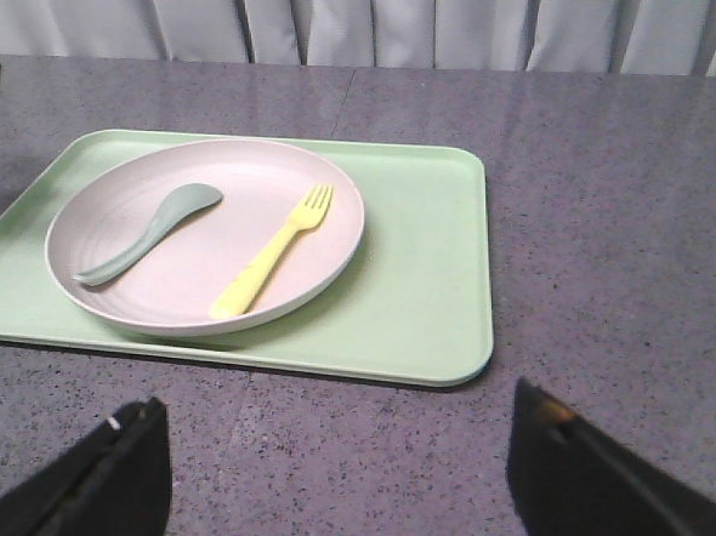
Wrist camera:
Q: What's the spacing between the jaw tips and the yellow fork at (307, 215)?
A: 363 mm.
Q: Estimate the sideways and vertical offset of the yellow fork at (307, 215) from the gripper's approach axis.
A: Left by 19 mm, down by 48 mm.
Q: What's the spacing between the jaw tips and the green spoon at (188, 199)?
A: 383 mm.
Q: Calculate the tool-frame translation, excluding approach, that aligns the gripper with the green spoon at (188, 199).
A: Left by 112 mm, down by 37 mm.
